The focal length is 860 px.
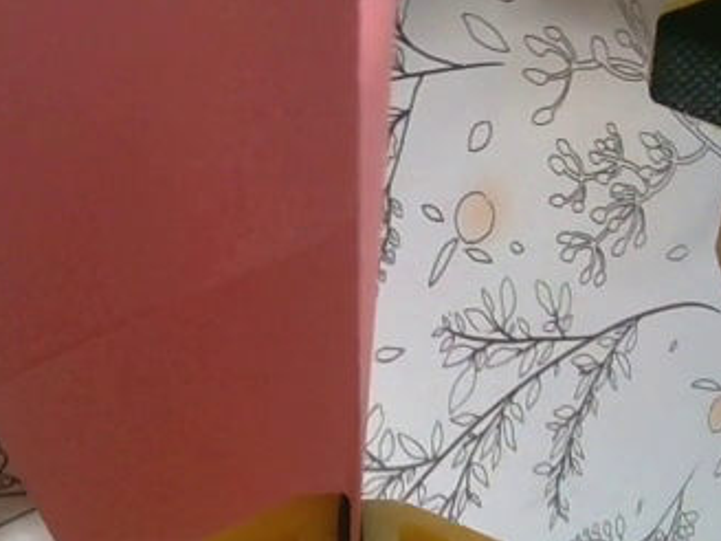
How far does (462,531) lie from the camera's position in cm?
8.3

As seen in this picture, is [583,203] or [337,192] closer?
[337,192]

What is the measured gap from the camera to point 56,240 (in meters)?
0.104

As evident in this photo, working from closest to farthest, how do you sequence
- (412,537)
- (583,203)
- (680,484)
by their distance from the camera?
(412,537), (583,203), (680,484)

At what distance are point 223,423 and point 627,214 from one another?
0.312 feet

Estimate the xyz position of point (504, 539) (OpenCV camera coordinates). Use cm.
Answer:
(2.6, 4.9, 16.0)

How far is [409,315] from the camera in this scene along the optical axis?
0.462 ft

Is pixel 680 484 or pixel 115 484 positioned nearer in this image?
pixel 115 484

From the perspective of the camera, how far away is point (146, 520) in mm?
115

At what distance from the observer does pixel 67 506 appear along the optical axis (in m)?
0.110

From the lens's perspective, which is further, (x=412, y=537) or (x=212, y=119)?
(x=212, y=119)

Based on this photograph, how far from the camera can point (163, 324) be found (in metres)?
0.112

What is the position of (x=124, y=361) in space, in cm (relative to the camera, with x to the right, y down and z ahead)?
(-3.1, 1.2, 11.0)

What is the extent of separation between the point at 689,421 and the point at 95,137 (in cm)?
14.4

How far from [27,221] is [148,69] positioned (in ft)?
0.079

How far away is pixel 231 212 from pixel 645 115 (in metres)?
0.096

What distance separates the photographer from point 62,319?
0.348 feet

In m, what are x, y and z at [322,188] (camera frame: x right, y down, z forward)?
(-0.006, -0.012, 0.122)

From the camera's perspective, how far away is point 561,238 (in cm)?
16.1

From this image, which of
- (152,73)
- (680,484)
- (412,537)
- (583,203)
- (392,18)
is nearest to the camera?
(412,537)

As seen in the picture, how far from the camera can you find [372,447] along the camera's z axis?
0.140 metres

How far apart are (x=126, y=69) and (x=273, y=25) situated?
0.071 ft

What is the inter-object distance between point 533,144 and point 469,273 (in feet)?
0.088
